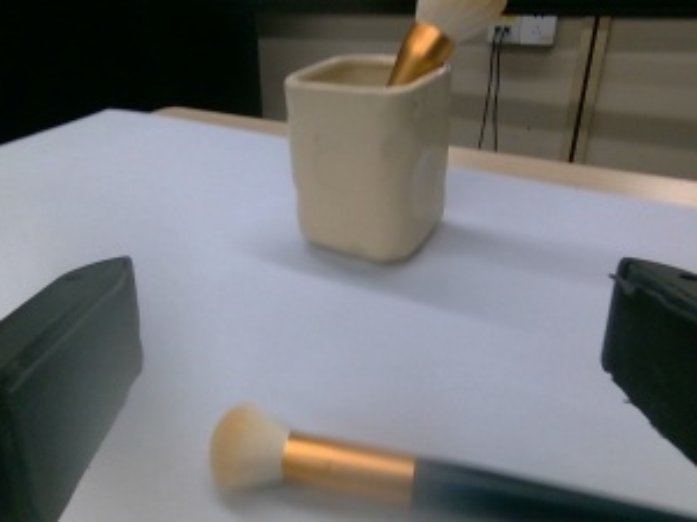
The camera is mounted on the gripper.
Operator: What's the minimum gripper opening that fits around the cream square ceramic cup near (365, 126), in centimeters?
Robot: 9.6 centimeters wide.
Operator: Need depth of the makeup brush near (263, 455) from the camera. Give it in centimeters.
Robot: The makeup brush near (263, 455) sits about 17.9 centimeters away.
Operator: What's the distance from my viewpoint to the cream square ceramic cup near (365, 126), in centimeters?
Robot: Roughly 26.6 centimeters from the viewpoint.
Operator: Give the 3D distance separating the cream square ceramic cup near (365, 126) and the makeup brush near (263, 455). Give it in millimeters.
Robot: 168 millimeters
